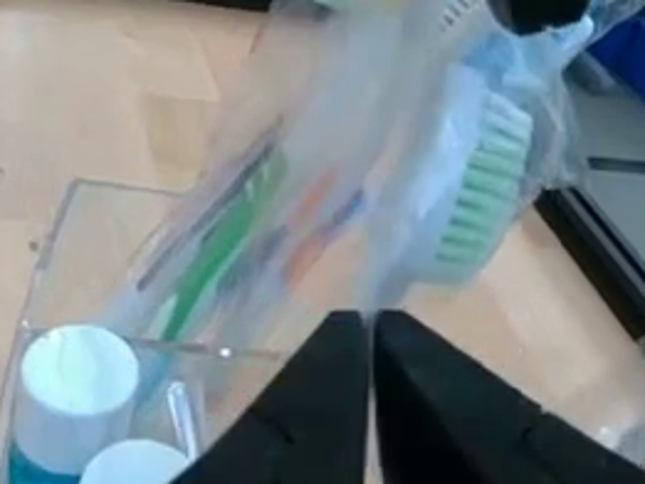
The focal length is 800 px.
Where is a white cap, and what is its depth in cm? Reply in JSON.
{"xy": [77, 361], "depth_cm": 15.3}
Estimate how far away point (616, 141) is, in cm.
254.5
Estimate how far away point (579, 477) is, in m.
0.06
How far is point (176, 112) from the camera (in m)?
0.41
